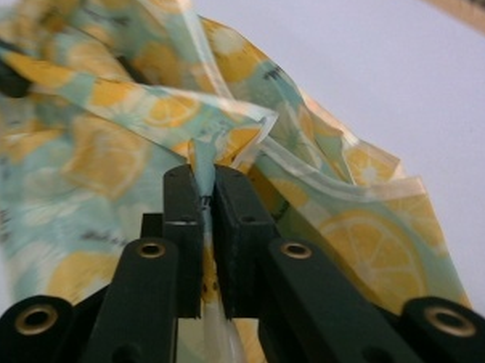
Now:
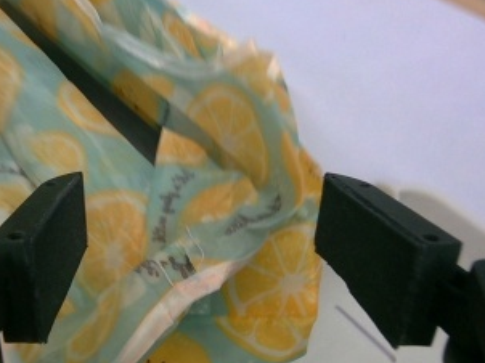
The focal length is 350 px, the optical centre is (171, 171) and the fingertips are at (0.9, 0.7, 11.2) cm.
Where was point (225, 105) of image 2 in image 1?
[372, 235]
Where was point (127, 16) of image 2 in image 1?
[259, 100]
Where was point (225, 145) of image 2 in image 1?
[361, 273]
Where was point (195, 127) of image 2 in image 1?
[323, 242]
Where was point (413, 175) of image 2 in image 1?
out of view
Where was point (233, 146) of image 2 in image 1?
[373, 279]
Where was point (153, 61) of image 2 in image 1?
[290, 167]
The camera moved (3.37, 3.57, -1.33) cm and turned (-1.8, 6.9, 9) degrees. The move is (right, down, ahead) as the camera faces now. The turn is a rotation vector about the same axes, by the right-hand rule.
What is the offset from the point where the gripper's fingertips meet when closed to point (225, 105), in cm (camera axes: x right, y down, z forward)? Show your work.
Match in image 1: (372, 235)
Lens distortion: small
With the camera's turn undone = (372, 235) rotated by (1.8, -6.9, -9) degrees = (325, 193)
Shift in x = 325 - 225 = 100 px
Pixels from centre = 325 - 171 = 154 px
Depth = (focal length * move right - pixels from centre * move ahead) / shift = (350 * 3.37 - 154 * (-1.33)) / 100 = (1179.5 - (-204.82)) / 100 = 1384.32 / 100 = 13.8 cm
Right of the camera = (x - centre x) * depth / focal length = (225 - 171) * 13.8 / 350 = 2.1 cm
Down from the camera = (y - centre y) * depth / focal length = (105 - 171) * 13.8 / 350 = -2.6 cm
From the fingertips = (right, down, depth) - fingertips = (2.1, -2.6, 13.8) - (0.9, 0.7, 11.2) = (1.2, -3.3, 2.6) cm
Between the fingers? no
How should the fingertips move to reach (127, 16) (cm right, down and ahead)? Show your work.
Match in image 1: (259, 100)
Lens distortion: small
With the camera's turn undone = (259, 100) rotated by (1.8, -6.9, -9) degrees = (203, 81)
Shift in x = 203 - 127 = 76 px
Pixels from centre = 203 - 171 = 32 px
Depth = (focal length * move right - pixels from centre * move ahead) / shift = (350 * 3.37 - 32 * (-1.33)) / 76 = (1179.5 - (-42.56)) / 76 = 1222.06 / 76 = 16.1 cm
Right of the camera = (x - centre x) * depth / focal length = (127 - 171) * 16.1 / 350 = -2.0 cm
Down from the camera = (y - centre y) * depth / focal length = (16 - 171) * 16.1 / 350 = -7.1 cm
From the fingertips = (right, down, depth) - fingertips = (-2.0, -7.1, 16.1) - (0.9, 0.7, 11.2) = (-2.9, -7.8, 4.9) cm
Between the fingers? no
